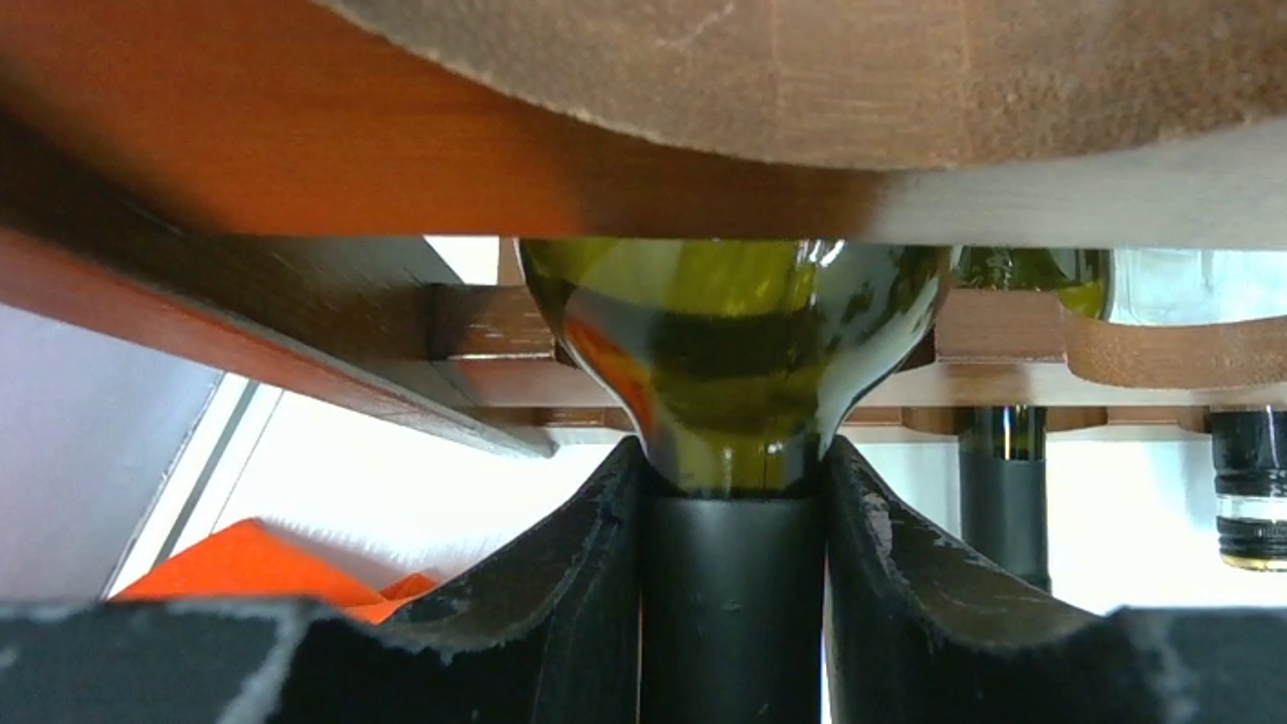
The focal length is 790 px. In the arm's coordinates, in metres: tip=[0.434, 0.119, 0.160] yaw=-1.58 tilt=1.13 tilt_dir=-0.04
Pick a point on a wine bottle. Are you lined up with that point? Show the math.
Wine bottle: pixel (737, 335)
Going straight down, the gripper lands at: (737, 454)
Error right in the image ≈ -0.003 m
Error up in the image ≈ 0.007 m
Image right, in the arm's axes = (cos(yaw), sin(yaw)) = (cos(-1.58), sin(-1.58)) = (-0.009, -1.000)
Image up, in the arm's axes = (-sin(yaw), cos(yaw)) = (1.000, -0.009)
Move = error right × image right + error up × image up = -0.003 × (-0.009, -1.000) + 0.007 × (1.000, -0.009) = (0.007, 0.003) m
Goal = tip + move = (0.434, 0.119) + (0.007, 0.003) = (0.441, 0.122) m
Length of the move = √(0.007² + 0.003²) = 0.008 m
Lined up (within 0.02 m)? 0.008 < 0.02, so yes
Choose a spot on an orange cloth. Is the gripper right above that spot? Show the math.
Orange cloth: pixel (242, 562)
Going straight down, the gripper lands at: (737, 454)
Error right in the image ≈ -0.154 m
Error up in the image ≈ -0.020 m
Image right, in the arm's axes = (cos(yaw), sin(yaw)) = (cos(-1.58), sin(-1.58)) = (-0.009, -1.000)
Image up, in the arm's axes = (-sin(yaw), cos(yaw)) = (1.000, -0.009)
Move = error right × image right + error up × image up = -0.154 × (-0.009, -1.000) + (-0.020) × (1.000, -0.009) = (-0.019, 0.154) m
Goal = tip + move = (0.434, 0.119) + (-0.019, 0.154) = (0.415, 0.273) m
Length of the move = √((-0.019)² + 0.154²) = 0.155 m
Lined up (within 0.02 m)? 0.155 ≥ 0.02, so no
